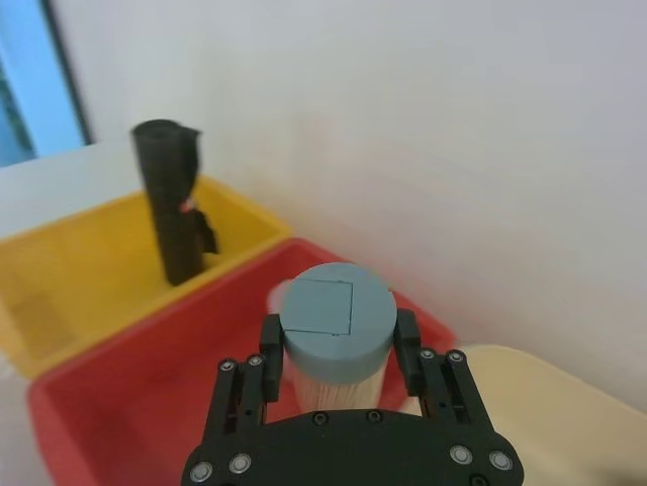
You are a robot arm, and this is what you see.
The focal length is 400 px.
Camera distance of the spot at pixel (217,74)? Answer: 17.9 inches.
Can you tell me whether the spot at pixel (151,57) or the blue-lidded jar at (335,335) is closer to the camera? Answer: The blue-lidded jar at (335,335).
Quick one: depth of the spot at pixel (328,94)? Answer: 14.1 inches.
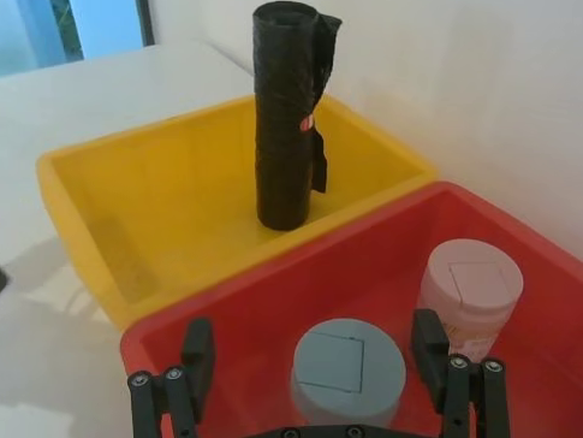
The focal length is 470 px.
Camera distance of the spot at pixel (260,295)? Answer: 10.3 inches.
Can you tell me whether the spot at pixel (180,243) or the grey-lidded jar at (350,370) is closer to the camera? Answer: The grey-lidded jar at (350,370).
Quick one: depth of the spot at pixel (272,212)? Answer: 14.3 inches.
